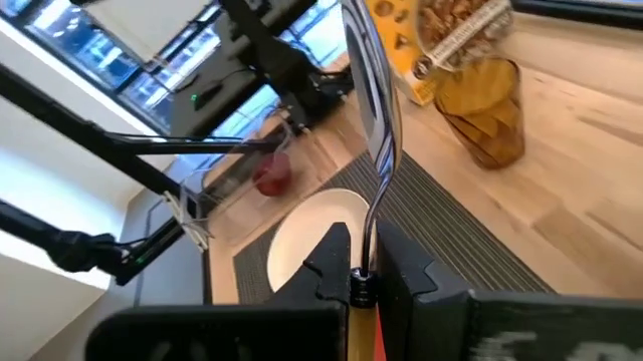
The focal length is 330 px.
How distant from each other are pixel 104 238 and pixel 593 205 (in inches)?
35.05

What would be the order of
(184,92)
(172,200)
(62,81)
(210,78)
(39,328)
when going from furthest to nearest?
(62,81) → (39,328) → (184,92) → (210,78) → (172,200)

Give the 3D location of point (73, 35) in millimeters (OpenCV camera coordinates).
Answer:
(-2325, -1334, 2955)

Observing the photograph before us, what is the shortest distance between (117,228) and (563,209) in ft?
13.03

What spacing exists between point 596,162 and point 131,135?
2.463 feet

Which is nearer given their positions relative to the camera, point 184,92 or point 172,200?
point 172,200

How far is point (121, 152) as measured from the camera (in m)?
0.62

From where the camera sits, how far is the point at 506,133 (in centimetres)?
36.0

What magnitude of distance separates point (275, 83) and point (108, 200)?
360.9cm

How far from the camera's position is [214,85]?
1078 millimetres

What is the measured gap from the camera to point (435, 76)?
1.758ft

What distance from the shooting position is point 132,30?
290.2 centimetres

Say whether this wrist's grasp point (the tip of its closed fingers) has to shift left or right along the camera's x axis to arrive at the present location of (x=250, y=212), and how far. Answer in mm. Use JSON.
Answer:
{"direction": "left", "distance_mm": 166}

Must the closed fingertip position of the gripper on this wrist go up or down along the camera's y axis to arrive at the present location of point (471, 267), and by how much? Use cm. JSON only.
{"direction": "down", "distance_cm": 7.7}

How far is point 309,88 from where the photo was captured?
697mm

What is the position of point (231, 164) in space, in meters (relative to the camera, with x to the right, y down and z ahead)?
(-0.233, -0.039, 0.793)

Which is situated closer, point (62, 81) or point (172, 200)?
point (172, 200)

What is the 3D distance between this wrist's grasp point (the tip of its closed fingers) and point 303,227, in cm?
43.4

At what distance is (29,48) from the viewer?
2745 millimetres

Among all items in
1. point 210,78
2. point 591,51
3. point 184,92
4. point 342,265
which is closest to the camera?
point 342,265

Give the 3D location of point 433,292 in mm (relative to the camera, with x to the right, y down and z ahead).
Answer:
(20, 21, 62)

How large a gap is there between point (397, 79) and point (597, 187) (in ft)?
1.01

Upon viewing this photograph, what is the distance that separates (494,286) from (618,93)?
0.27 meters

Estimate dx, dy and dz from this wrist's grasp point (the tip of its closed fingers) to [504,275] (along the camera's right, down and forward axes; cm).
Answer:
(17.3, 7.9, 22.5)

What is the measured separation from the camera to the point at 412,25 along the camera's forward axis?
48.6 centimetres

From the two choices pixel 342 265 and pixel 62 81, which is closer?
pixel 342 265

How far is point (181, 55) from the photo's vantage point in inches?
123.69
